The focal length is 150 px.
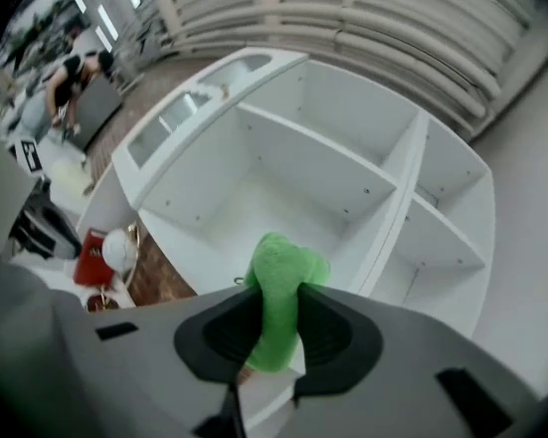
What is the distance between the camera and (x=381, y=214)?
0.730 ft

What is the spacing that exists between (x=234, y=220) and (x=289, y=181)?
22.1 centimetres

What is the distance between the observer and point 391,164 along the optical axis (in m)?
0.317

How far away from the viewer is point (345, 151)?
232 millimetres

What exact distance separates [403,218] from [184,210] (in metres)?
0.487

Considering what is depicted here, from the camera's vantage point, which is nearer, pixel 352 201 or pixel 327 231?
pixel 352 201

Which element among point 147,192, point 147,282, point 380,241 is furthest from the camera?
point 147,282

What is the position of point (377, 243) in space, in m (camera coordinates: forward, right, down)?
(0.190, 0.149, 0.037)

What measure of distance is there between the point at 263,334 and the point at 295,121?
0.663 meters

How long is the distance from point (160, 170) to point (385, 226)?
1.376ft

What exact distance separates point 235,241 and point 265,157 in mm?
275

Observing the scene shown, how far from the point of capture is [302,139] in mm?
267

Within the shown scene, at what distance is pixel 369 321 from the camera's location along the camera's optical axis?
0.051 metres

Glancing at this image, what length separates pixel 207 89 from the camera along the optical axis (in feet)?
1.030

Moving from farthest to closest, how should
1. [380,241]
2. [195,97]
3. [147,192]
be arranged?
[195,97] > [147,192] > [380,241]

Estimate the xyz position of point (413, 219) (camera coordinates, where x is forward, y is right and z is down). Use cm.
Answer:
(22.7, 27.0, 0.5)

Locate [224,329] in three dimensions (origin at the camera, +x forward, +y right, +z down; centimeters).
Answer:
(6.5, -2.5, 5.6)

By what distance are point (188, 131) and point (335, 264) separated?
1.416ft

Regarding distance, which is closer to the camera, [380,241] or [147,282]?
[380,241]

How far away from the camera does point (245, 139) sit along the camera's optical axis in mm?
401

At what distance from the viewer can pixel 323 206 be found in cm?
45.4

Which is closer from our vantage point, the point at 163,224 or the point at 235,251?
the point at 163,224

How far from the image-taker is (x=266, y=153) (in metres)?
0.409
